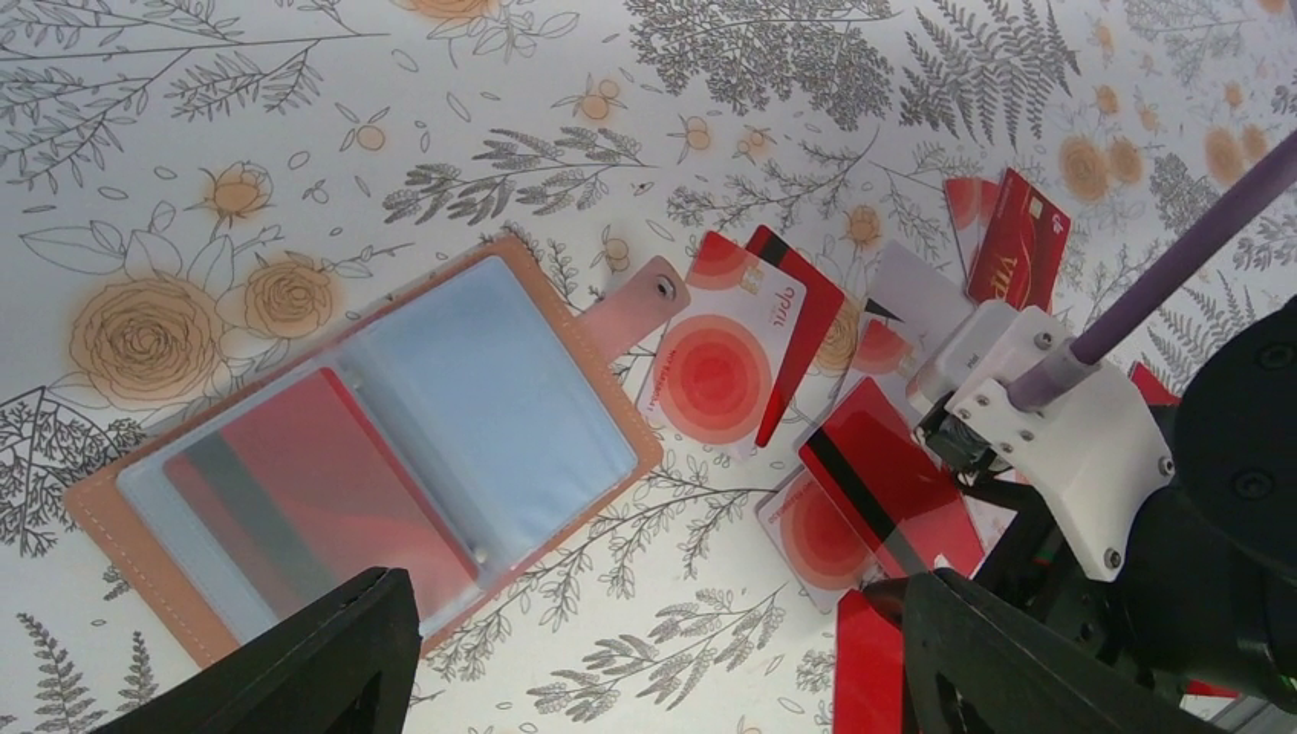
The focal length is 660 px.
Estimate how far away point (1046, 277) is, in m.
0.358
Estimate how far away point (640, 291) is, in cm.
26.3
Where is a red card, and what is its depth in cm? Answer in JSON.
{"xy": [1019, 256], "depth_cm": 35.2}
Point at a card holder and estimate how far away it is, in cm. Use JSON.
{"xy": [421, 454], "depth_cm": 22.1}
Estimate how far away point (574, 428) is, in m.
0.242
